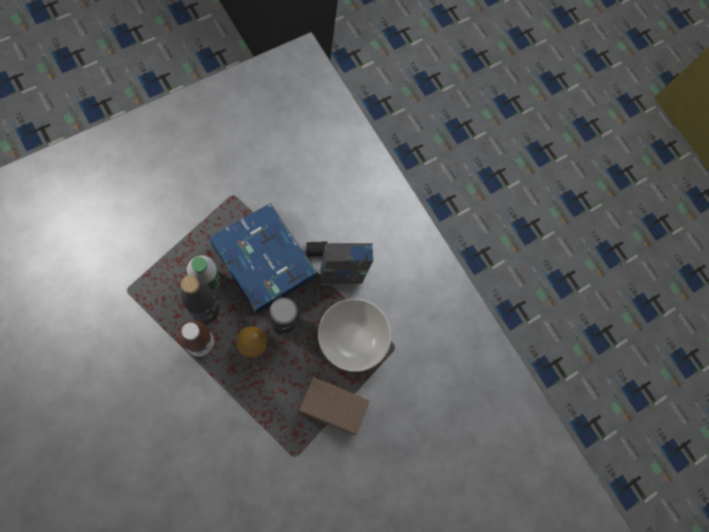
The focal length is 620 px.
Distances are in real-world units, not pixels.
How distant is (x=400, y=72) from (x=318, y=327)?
4.465 ft

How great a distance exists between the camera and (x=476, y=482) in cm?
129.1

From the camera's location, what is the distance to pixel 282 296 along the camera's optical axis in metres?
1.333

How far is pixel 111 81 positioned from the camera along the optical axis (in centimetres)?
221.8

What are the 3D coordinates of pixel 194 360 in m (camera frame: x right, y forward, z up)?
(-0.335, 1.297, -0.197)

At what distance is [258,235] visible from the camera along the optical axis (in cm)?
133.6

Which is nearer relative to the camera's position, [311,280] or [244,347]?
[244,347]

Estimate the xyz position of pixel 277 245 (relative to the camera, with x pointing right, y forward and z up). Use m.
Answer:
(-0.165, 1.335, 0.045)

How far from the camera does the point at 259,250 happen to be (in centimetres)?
132.7

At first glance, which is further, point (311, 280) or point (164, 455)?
point (311, 280)

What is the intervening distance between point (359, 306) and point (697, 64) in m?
1.693

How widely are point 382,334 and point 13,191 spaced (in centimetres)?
86.2

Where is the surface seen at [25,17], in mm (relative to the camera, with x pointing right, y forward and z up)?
(-1195, 2251, 902)

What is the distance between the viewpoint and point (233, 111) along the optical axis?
146.4 cm

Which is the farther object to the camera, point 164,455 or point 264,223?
point 264,223

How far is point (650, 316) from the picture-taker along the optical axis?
7.203ft

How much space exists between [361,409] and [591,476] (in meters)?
0.524

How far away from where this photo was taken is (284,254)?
4.364 feet

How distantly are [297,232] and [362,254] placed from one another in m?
0.243

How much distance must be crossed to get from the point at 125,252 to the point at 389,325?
1.943 feet

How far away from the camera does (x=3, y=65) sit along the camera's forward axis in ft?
7.185
